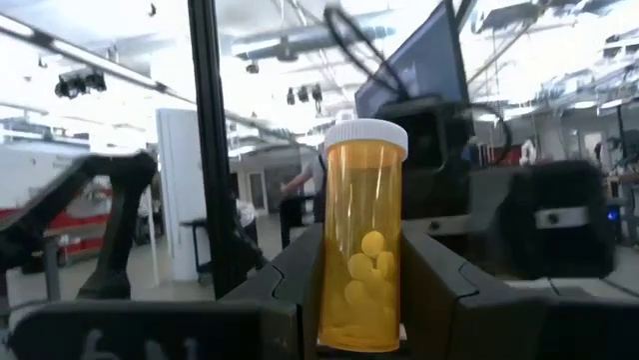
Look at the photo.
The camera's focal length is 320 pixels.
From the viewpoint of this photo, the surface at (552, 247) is 6.5 in away.
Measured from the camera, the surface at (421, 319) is 3.1 in away.
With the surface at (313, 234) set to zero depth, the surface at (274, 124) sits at 185.6 in.
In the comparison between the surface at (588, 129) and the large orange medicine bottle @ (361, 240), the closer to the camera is the large orange medicine bottle @ (361, 240).
